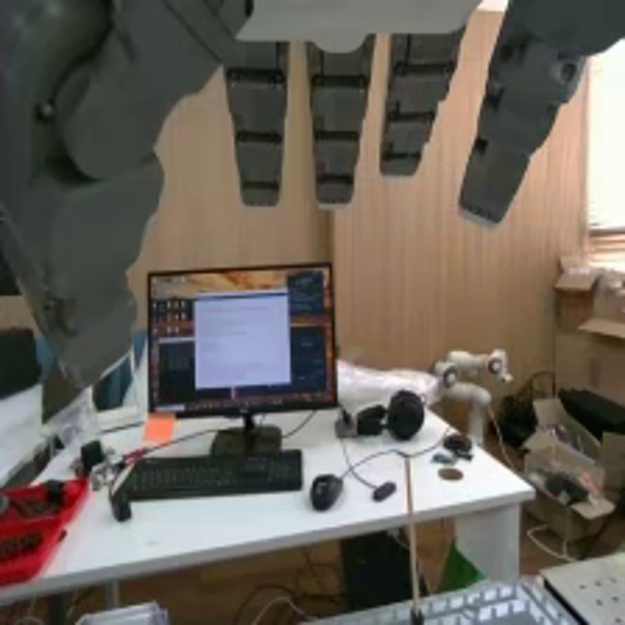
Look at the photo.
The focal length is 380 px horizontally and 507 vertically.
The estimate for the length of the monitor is 52.6 cm.
